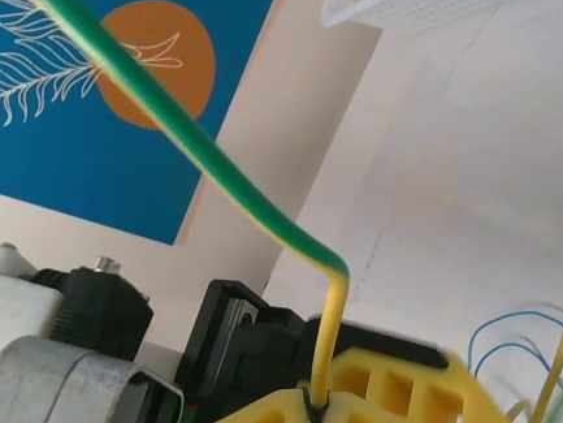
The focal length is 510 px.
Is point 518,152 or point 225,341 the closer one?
point 225,341

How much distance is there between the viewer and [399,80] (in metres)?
0.596

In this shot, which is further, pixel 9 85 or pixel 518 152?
pixel 9 85

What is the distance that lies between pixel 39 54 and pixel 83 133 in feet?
0.337

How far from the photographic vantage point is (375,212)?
552mm

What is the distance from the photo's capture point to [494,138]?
431 mm

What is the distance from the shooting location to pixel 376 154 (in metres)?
0.587

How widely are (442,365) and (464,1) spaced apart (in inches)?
17.32

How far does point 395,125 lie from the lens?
570 millimetres

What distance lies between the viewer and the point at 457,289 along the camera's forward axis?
16.27 inches

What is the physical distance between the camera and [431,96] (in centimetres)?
53.1

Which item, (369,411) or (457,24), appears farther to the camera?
(457,24)

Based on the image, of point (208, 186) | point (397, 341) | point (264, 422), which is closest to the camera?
point (264, 422)

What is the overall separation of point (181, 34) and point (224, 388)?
605 mm

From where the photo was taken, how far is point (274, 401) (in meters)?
0.084

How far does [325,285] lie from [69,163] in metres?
0.365

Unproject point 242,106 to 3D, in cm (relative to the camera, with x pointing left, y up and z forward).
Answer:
(5.3, 14.6, 72.4)

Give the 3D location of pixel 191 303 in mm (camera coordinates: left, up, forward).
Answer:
(137, -142, 786)

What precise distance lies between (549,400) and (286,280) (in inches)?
16.11

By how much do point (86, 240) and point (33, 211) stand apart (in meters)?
0.075

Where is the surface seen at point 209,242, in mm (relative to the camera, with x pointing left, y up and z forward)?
(105, -47, 767)

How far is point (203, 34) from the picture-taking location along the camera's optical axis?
2.234ft

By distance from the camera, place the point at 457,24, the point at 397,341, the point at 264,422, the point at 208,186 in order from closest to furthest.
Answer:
1. the point at 264,422
2. the point at 397,341
3. the point at 457,24
4. the point at 208,186
